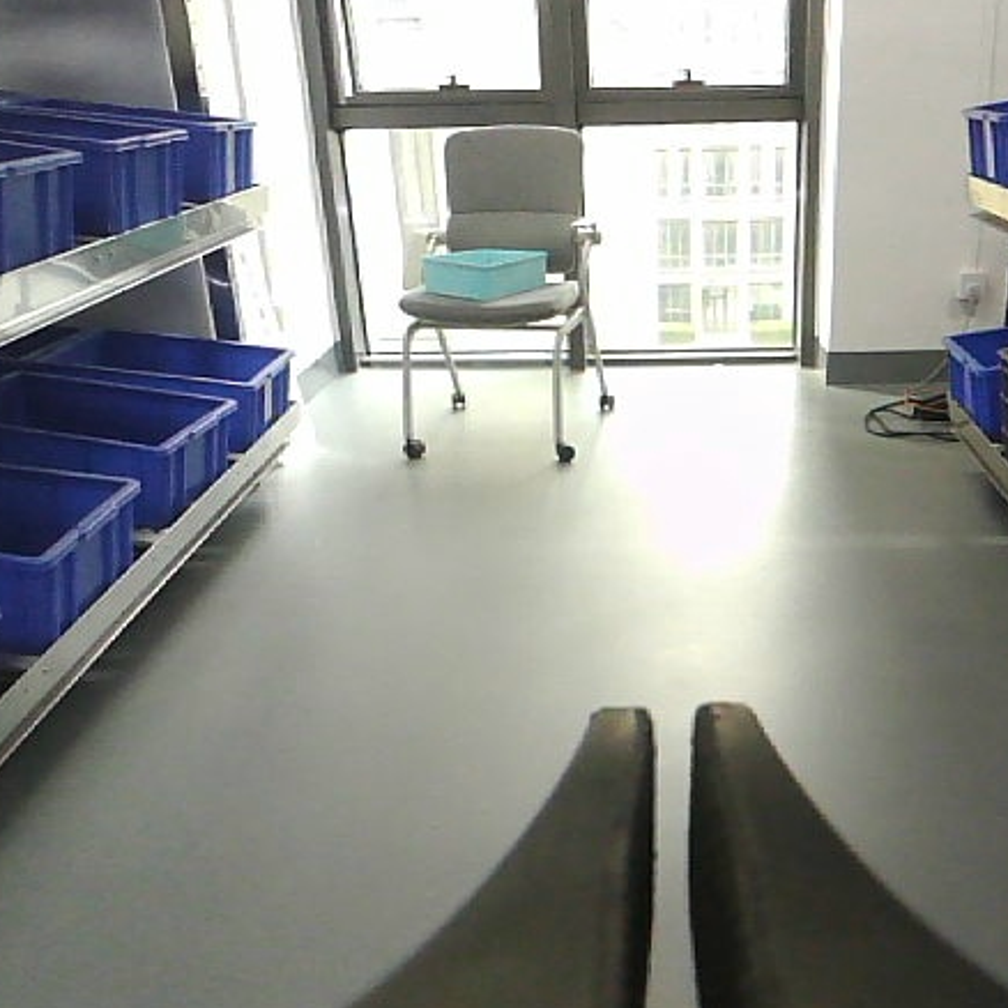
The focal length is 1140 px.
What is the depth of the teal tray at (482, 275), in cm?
319.9
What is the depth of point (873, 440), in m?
3.248
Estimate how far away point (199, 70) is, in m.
2.788
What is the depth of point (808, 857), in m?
0.086
